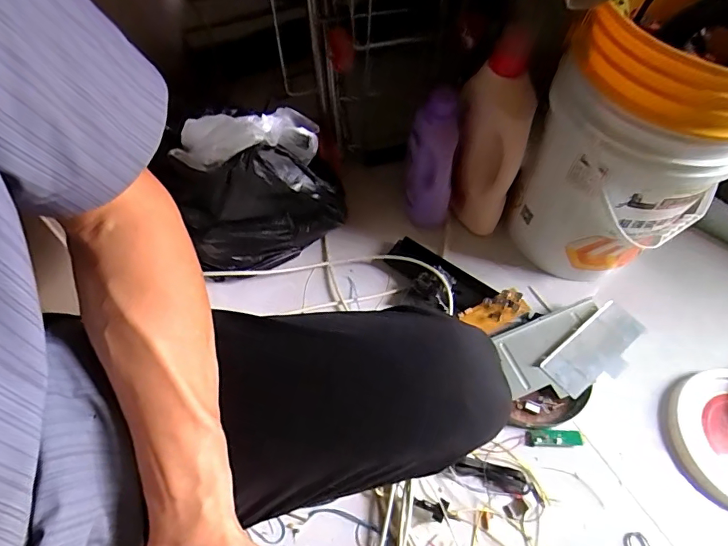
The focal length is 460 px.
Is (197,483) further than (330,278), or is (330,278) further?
(330,278)

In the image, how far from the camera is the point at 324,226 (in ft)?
2.777

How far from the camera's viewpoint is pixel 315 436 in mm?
363

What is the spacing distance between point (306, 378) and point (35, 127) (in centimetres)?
24.1

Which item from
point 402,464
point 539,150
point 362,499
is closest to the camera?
point 402,464

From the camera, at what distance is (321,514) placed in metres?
0.661

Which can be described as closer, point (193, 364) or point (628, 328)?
point (193, 364)

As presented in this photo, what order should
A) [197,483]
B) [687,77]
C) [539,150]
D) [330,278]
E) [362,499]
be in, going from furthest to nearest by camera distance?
[330,278]
[539,150]
[362,499]
[687,77]
[197,483]

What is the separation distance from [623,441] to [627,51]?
1.864ft

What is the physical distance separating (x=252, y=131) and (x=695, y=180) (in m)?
0.609

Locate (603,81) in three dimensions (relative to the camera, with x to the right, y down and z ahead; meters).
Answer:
(0.299, -0.239, 0.571)

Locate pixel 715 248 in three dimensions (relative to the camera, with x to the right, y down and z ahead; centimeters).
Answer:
(70.1, -4.9, 91.5)

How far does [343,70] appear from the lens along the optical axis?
2.733 ft

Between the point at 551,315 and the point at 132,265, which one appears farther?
the point at 551,315

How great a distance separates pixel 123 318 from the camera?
31.3cm

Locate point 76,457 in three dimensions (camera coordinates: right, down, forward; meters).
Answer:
(-0.191, 0.123, 0.305)

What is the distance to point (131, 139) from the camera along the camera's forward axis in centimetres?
27.2

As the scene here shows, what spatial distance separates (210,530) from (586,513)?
59.7 centimetres

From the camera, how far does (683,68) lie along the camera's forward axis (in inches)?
19.61

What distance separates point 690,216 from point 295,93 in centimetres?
72.8

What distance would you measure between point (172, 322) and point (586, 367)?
67.7 centimetres

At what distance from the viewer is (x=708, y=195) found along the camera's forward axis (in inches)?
29.05

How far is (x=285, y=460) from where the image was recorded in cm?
36.0
